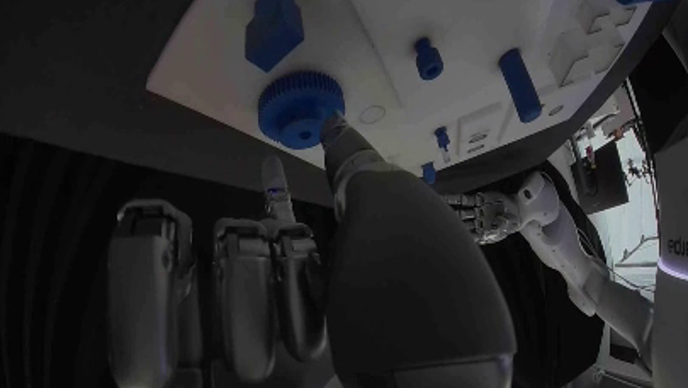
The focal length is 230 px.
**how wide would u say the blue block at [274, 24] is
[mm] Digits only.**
26

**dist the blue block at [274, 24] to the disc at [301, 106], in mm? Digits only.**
62

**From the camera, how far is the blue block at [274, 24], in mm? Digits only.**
71

